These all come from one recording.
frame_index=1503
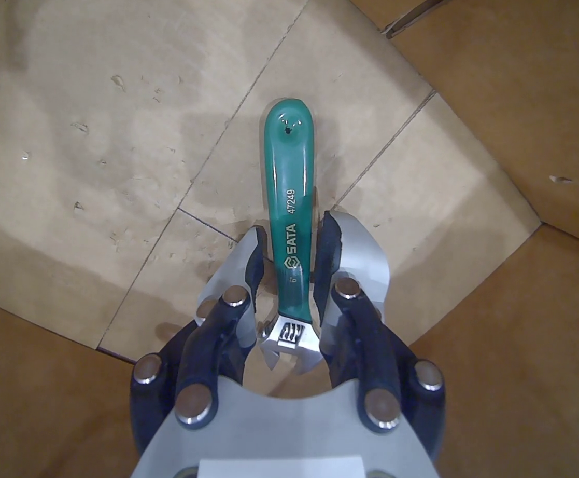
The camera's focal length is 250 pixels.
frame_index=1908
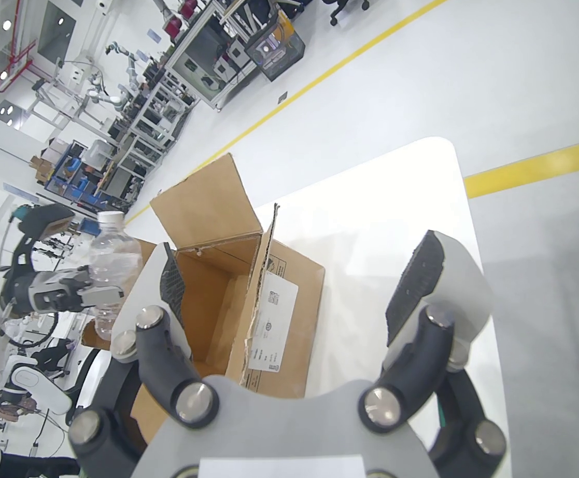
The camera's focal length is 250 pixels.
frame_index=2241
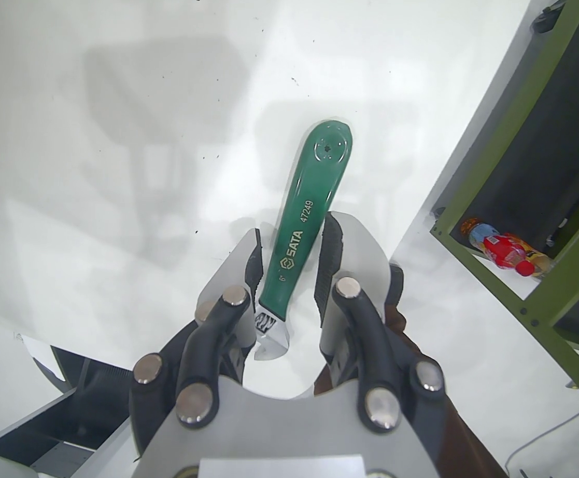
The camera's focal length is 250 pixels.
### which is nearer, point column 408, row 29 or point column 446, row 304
point column 408, row 29

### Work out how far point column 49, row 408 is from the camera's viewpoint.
54.8 cm

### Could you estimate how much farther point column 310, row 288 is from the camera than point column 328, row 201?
3.2 cm

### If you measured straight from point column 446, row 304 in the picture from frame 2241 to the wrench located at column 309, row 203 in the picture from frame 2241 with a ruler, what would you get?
104.7 cm

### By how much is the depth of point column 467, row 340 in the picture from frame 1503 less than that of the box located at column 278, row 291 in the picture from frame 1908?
23.3 cm

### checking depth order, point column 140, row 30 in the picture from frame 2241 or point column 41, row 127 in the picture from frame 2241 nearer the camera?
point column 140, row 30 in the picture from frame 2241

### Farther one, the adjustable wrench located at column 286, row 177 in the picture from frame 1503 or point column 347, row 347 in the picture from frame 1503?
the adjustable wrench located at column 286, row 177 in the picture from frame 1503

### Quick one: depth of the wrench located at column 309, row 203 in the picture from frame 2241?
11.7 cm

